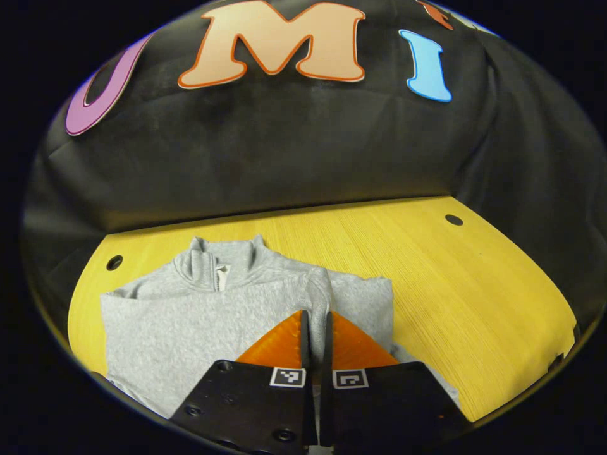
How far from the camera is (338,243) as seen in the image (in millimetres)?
364

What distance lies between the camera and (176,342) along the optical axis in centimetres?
16.7

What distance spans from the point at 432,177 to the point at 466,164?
6.39 inches

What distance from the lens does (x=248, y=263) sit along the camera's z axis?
292 mm

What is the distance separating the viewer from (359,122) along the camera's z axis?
0.343 m

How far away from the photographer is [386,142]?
14.71 inches

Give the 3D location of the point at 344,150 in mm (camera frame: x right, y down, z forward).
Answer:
(83, -182, 383)

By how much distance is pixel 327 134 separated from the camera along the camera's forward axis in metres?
0.357

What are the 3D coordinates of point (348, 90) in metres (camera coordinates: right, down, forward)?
(0.078, -0.297, 0.295)

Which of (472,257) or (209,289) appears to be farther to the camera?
(472,257)

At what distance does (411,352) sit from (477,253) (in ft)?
1.044

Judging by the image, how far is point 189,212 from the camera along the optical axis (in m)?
0.390

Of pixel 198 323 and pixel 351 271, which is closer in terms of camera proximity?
pixel 198 323

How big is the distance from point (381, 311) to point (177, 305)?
0.845 ft

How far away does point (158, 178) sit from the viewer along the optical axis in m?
0.322

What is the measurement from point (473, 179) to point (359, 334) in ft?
2.132

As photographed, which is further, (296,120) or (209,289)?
(296,120)
